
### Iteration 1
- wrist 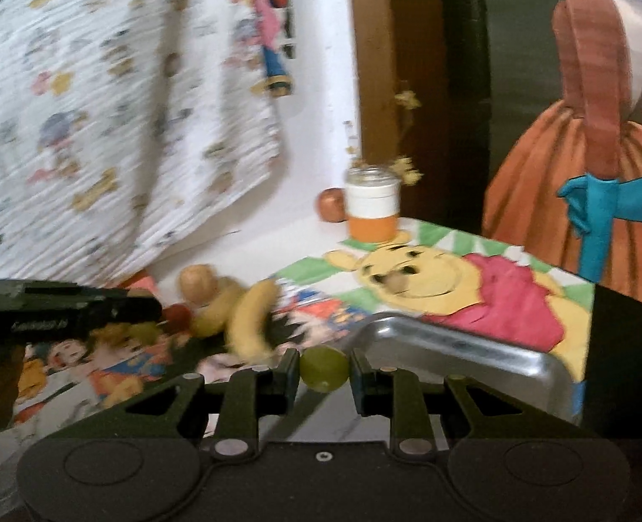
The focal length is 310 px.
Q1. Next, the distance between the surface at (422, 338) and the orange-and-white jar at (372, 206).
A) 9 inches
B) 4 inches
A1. A

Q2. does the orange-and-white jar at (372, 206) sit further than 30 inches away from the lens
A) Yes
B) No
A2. B

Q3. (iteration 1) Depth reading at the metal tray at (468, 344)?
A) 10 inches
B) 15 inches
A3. A

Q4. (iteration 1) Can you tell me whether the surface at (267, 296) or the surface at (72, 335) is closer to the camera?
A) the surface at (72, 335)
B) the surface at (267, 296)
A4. A


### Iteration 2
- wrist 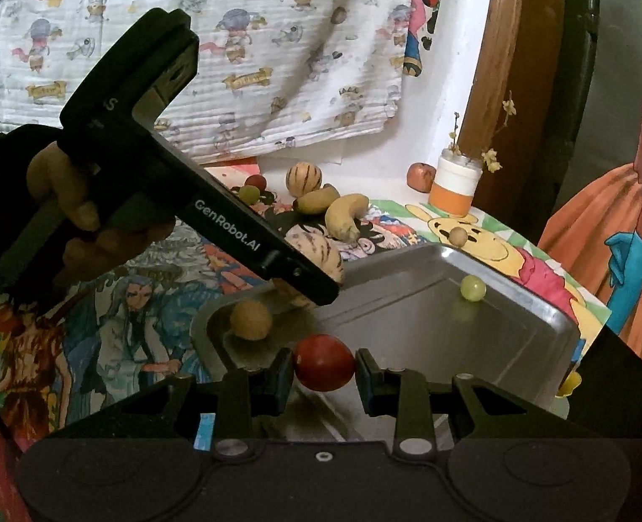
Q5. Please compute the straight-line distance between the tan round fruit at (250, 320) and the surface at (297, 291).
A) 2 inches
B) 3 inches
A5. A


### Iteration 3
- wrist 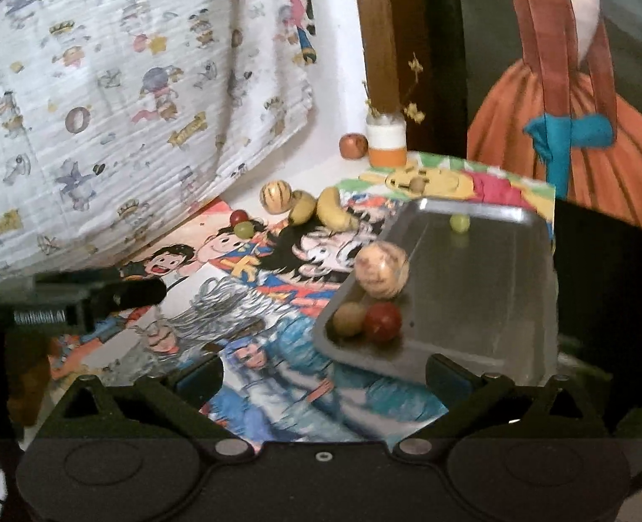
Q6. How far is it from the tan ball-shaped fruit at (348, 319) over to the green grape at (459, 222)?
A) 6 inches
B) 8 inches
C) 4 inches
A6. B

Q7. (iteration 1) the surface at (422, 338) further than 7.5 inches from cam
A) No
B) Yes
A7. B

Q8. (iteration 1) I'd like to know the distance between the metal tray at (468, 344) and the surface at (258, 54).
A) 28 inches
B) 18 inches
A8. B


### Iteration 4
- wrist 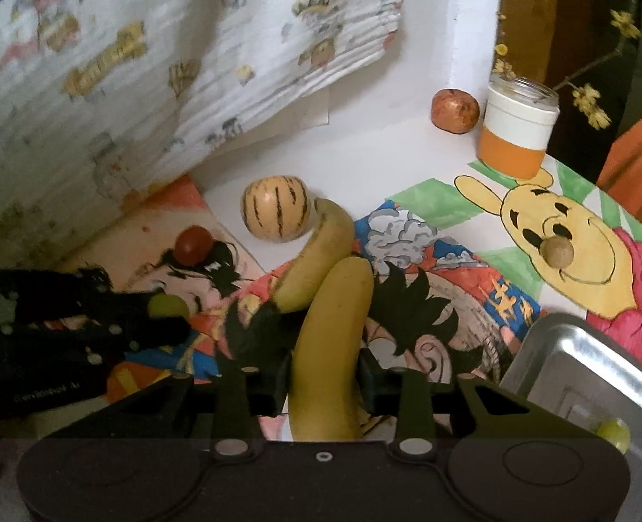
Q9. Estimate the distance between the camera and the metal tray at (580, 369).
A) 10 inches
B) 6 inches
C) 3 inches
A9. B

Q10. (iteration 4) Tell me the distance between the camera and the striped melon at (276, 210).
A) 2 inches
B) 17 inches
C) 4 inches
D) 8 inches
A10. D


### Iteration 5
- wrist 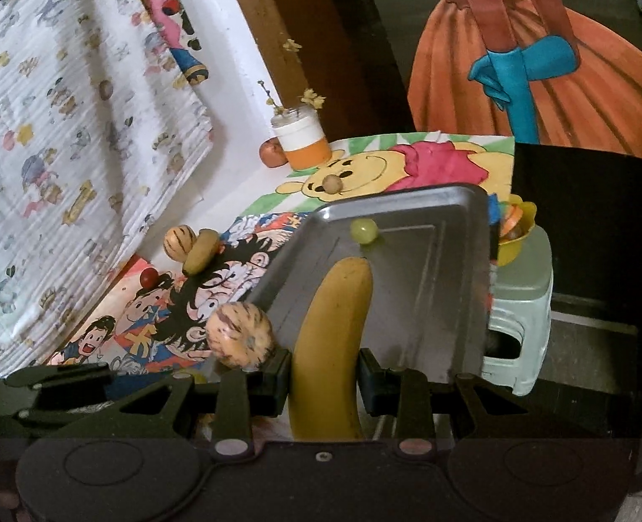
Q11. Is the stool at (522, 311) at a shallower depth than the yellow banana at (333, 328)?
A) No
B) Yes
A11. A


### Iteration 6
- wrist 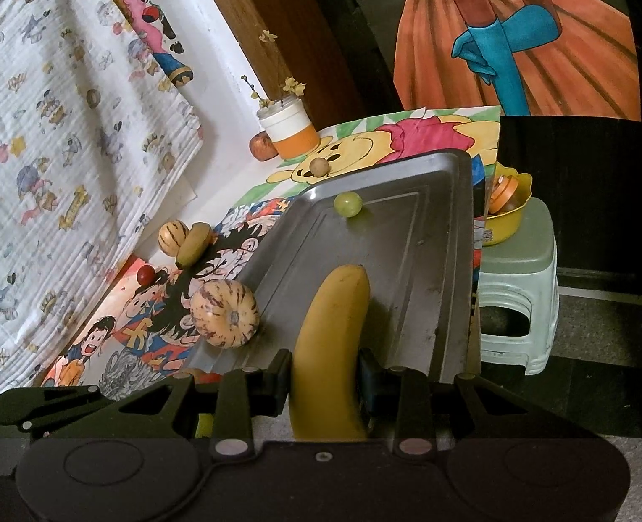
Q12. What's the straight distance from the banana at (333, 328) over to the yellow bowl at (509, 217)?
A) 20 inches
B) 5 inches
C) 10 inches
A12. A

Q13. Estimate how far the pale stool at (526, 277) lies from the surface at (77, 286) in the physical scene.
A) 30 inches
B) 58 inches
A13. A

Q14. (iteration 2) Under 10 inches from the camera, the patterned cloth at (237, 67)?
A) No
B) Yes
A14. A

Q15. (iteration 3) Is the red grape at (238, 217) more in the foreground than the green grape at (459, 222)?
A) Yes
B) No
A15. B

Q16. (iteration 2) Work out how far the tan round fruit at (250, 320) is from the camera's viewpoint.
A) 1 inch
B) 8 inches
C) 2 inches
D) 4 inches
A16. B

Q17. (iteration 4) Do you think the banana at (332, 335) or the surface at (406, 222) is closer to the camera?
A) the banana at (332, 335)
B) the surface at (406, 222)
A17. A

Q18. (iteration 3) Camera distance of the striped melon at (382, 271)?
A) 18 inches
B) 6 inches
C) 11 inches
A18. C

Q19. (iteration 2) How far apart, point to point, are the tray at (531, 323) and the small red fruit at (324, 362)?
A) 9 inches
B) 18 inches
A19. A

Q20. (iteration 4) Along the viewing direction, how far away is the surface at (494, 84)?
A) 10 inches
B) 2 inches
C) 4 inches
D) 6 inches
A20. A

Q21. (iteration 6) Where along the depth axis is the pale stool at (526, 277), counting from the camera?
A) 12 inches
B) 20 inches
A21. B

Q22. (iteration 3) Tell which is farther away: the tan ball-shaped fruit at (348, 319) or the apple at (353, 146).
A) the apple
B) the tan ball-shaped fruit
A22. A

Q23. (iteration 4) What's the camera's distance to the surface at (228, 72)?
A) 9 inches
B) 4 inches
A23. A

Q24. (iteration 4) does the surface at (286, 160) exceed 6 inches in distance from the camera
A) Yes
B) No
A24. A

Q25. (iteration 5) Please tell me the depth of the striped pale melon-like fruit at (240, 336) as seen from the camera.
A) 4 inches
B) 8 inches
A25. B

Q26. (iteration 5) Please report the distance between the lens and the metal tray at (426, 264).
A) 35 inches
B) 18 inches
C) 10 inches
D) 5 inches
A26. C

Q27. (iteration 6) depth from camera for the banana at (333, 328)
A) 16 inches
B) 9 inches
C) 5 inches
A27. C

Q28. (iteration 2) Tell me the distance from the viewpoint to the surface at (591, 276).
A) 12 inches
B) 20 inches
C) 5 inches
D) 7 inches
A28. B

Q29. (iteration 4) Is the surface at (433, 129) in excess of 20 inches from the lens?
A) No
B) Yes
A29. A

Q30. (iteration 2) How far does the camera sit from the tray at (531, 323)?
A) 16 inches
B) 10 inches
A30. B

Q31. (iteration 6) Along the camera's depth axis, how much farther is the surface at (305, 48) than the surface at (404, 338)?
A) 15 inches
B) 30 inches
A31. A

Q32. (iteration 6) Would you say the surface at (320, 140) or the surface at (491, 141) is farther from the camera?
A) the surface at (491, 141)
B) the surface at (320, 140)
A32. B

